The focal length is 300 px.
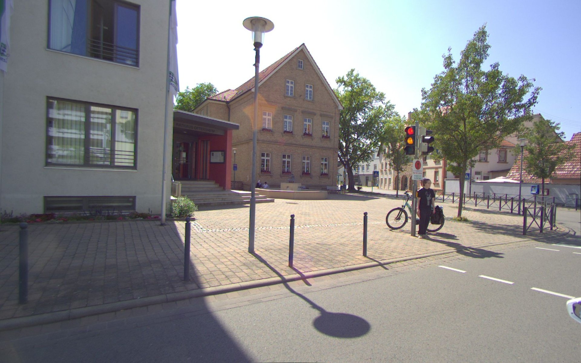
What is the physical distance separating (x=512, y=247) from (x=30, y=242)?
10.6 meters

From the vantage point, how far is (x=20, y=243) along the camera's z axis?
5656mm

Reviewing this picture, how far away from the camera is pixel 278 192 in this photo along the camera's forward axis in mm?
22158

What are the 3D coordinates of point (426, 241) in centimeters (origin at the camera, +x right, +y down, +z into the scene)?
(348, 145, 777)

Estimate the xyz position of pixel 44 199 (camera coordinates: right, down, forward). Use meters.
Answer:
(-7.52, 0.46, 9.02)

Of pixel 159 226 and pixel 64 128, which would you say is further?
pixel 64 128

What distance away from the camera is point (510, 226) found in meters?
11.4

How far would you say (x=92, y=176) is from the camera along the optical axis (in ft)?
30.3

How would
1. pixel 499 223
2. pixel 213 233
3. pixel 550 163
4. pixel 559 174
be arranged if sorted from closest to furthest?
pixel 213 233 < pixel 499 223 < pixel 550 163 < pixel 559 174

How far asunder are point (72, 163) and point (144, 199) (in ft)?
7.42

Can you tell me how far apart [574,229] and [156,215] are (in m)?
16.0

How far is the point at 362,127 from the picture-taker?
39646 millimetres

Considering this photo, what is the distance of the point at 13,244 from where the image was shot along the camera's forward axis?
5.61 meters

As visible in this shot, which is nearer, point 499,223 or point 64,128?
point 64,128

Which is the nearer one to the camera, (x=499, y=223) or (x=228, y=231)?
(x=228, y=231)

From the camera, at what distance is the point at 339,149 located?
4394cm

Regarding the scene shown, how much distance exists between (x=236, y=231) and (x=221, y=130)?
1091 centimetres

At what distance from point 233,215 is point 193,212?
1.45 meters

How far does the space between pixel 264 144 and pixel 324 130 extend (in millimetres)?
8069

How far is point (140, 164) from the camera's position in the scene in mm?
9907

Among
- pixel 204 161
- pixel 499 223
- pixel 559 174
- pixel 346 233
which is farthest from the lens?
pixel 559 174

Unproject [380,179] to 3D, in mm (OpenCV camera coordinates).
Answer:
(20489, -1031, 69459)

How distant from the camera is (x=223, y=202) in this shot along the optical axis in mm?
14295
